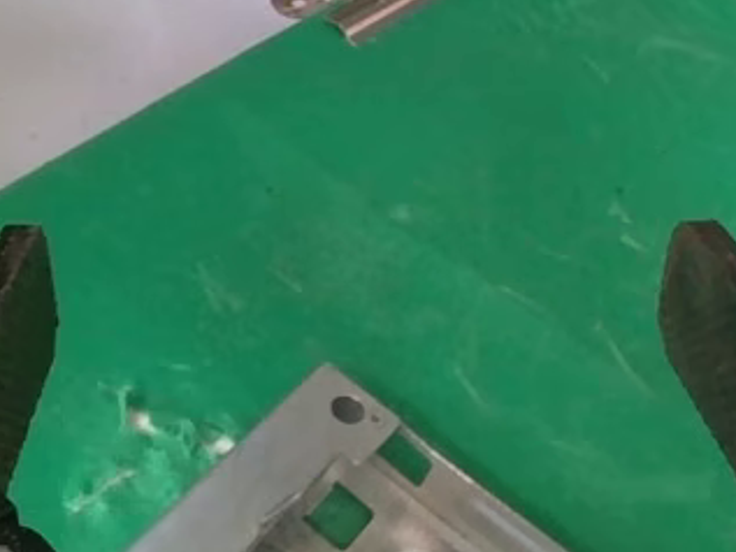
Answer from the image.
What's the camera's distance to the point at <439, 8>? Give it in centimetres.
42.9
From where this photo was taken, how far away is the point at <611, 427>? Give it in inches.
11.8
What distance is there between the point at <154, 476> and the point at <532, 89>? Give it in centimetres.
23.2
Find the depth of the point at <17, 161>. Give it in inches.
19.0
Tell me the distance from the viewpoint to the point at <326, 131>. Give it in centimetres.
35.3
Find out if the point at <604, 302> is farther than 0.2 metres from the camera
yes
